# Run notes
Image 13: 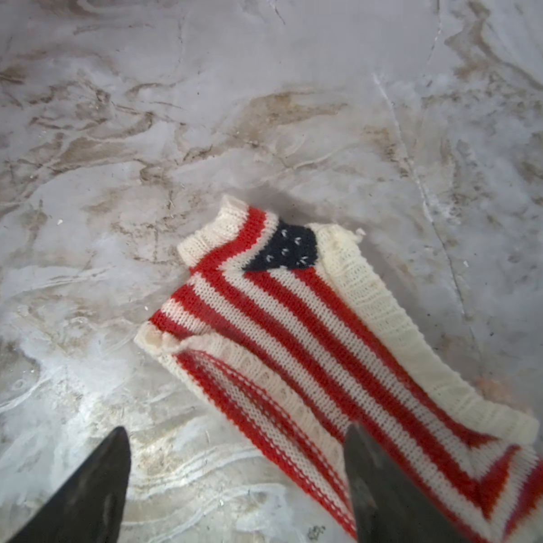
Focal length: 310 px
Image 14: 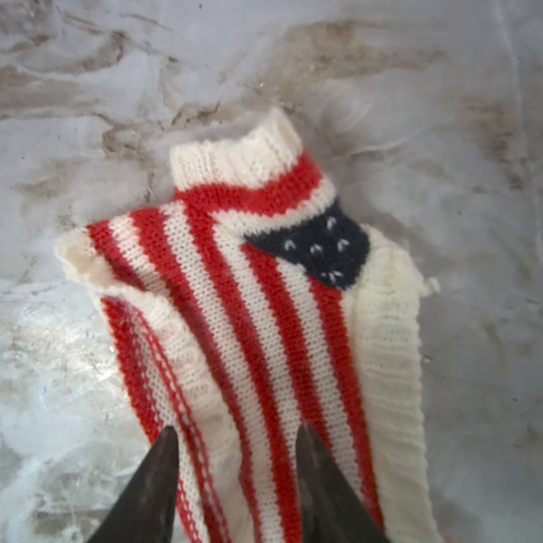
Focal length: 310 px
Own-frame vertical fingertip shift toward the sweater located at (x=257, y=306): up
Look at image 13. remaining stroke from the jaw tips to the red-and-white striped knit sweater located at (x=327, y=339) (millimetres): 59
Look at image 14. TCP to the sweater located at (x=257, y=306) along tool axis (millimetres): 29
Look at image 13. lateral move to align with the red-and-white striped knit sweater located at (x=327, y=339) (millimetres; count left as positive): -46
